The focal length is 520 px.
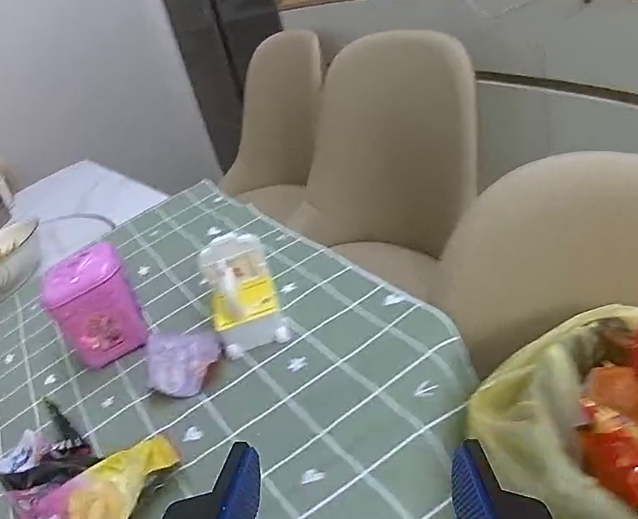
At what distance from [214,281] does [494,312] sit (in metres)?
0.241

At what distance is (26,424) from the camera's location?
42.9 cm

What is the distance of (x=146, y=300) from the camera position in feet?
1.815

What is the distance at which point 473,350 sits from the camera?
0.395 meters

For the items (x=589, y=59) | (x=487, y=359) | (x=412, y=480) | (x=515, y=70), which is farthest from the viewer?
(x=515, y=70)

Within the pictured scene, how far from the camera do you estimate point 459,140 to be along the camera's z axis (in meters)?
0.864

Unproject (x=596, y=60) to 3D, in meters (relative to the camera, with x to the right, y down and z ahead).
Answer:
(0.478, -0.368, 0.779)

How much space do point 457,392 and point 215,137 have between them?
2.113 m

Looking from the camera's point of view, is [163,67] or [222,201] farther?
[163,67]

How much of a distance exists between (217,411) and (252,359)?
5.7 cm

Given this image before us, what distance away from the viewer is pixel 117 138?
2100mm

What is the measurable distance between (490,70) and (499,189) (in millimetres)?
724

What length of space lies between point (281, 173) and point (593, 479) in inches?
53.08

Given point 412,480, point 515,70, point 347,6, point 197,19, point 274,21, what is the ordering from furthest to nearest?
point 197,19, point 274,21, point 347,6, point 515,70, point 412,480

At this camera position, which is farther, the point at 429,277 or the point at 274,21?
the point at 274,21

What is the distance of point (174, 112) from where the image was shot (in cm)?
221.4

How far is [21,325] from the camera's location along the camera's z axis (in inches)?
23.50

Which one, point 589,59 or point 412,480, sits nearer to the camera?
point 412,480

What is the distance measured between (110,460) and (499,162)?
99.8 cm

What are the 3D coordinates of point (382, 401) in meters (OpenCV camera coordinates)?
(0.044, 0.098, 0.350)

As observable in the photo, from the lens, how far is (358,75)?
1018 millimetres

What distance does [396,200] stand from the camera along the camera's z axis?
3.473 ft

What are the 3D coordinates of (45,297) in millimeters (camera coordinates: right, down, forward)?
(-248, 28, 424)
